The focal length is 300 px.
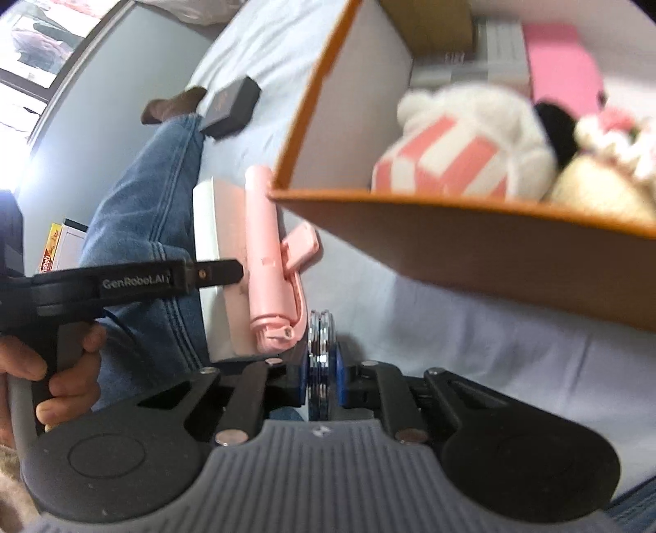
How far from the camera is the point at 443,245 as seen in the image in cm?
9.8

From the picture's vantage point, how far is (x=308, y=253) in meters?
0.23

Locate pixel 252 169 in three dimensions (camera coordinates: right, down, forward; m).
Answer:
(-0.065, -0.097, 0.272)

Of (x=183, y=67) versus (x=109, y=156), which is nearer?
(x=109, y=156)

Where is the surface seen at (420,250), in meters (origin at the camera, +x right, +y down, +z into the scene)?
(0.038, -0.009, 0.113)

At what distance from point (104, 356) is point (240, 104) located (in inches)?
12.98

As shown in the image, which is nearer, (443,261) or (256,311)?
(443,261)

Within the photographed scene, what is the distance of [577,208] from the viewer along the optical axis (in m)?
0.08

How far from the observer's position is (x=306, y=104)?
10.9cm

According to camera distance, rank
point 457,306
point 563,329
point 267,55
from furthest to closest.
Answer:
point 267,55 → point 457,306 → point 563,329

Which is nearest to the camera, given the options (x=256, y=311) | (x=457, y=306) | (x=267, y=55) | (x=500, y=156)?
(x=500, y=156)

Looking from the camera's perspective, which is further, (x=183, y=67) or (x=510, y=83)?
(x=183, y=67)

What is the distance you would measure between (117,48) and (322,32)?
1.46 m

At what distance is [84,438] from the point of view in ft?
0.14

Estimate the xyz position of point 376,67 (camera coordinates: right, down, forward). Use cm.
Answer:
(3.0, -11.3, 13.8)

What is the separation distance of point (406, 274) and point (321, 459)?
0.14 metres

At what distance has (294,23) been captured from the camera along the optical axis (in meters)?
0.39

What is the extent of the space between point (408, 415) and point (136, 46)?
1.83 metres

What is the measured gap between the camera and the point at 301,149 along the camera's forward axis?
0.11m

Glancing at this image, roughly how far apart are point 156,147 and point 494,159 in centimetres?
43.0

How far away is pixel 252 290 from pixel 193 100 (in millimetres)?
508

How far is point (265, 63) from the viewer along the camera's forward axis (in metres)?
0.39

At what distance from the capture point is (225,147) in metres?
0.38
